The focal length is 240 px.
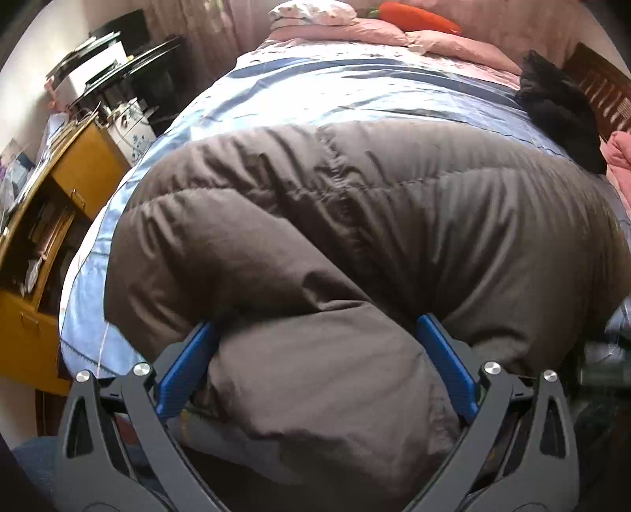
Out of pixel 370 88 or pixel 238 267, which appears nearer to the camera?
pixel 238 267

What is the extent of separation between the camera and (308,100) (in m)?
0.425

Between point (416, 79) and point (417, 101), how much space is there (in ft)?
0.560

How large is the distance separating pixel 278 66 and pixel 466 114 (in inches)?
21.93

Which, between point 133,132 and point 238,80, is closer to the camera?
point 238,80

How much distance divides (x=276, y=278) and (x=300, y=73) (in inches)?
25.89

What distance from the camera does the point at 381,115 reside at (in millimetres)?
382

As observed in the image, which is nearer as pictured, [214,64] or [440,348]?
[440,348]

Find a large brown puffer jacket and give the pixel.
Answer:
(336, 221)

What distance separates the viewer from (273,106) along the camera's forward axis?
0.424 metres

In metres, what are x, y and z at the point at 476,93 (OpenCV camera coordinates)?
(0.473, -0.464, 0.466)

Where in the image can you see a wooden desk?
[52,197]

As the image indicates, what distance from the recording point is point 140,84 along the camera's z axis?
1.029 metres

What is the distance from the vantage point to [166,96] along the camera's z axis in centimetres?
116.2

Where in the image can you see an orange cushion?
[414, 16]

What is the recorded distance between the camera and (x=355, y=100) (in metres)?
0.416

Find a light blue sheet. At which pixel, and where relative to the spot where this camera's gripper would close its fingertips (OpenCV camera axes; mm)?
(315,91), offset (3, -395, 319)

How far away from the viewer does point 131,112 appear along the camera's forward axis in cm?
86.0

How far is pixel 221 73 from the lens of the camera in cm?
116.0

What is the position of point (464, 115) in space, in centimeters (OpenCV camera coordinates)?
(33.2, -30.3, 39.2)

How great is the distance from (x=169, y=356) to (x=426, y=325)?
0.111 metres

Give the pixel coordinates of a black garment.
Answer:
(560, 106)
